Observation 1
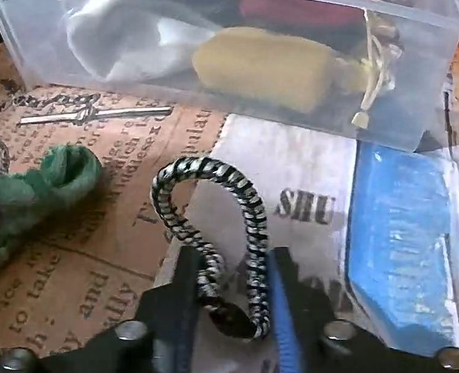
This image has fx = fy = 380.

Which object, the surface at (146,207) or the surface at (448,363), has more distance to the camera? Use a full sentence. Comparing the surface at (448,363) and the surface at (146,207), the more distant object is the surface at (146,207).
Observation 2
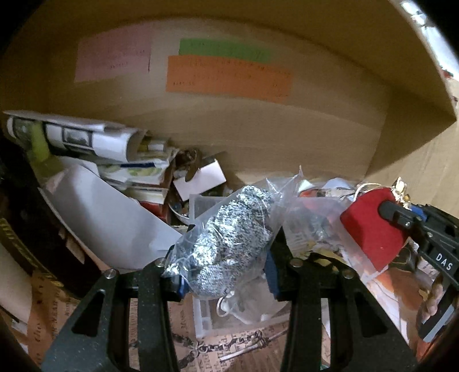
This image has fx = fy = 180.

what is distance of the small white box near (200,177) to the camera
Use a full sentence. The small white box near (200,177) is at a depth of 251 mm.
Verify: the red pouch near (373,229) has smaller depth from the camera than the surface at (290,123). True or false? true
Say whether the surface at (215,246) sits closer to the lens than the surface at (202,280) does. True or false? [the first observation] false
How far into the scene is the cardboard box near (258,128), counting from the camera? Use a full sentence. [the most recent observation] The camera depth at the cardboard box near (258,128) is 299 mm.
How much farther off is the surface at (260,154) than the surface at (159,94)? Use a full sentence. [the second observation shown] Relative to the surface at (159,94), the surface at (260,154) is further back by 94 mm.
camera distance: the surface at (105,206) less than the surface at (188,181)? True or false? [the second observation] true
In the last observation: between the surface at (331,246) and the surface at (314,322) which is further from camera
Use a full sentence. From the camera's viewpoint, the farther of the surface at (331,246) and the surface at (314,322) is the surface at (331,246).
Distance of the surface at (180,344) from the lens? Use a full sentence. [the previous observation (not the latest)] From the lens, the surface at (180,344) is about 77 mm away.
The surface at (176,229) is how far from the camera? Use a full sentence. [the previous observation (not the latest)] The surface at (176,229) lies at roughly 129 mm from the camera.
